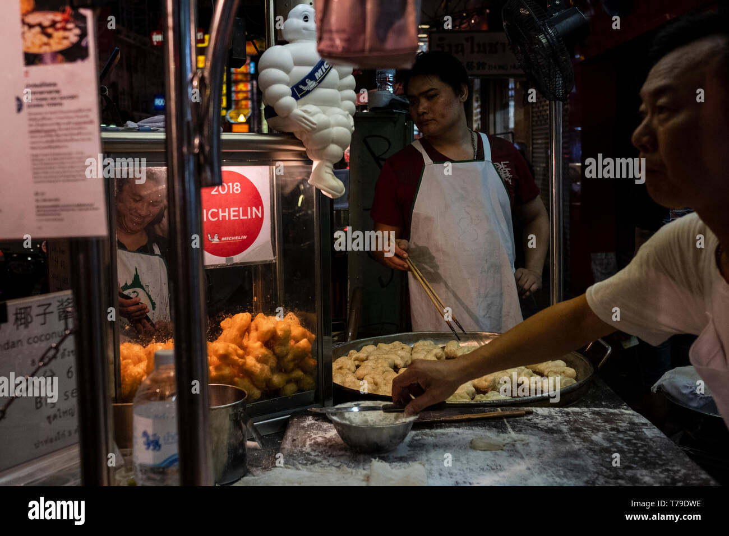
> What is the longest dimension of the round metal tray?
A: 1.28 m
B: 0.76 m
B: 0.76 m
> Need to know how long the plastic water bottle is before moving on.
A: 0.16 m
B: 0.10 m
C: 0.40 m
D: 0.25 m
D: 0.25 m
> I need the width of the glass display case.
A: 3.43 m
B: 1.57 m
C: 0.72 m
C: 0.72 m
